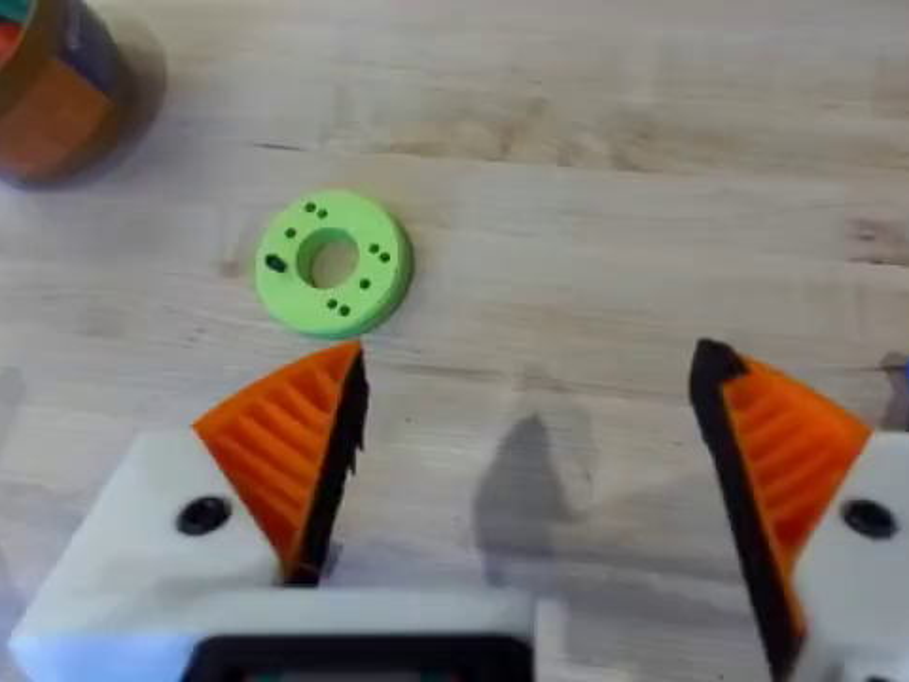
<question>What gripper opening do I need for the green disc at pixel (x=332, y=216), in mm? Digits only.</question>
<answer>90</answer>
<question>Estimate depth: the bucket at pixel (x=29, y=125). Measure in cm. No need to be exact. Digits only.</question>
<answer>39</answer>
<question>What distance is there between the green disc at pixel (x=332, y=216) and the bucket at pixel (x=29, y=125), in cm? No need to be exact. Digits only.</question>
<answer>18</answer>
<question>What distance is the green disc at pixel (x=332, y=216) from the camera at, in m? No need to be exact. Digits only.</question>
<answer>0.41</answer>
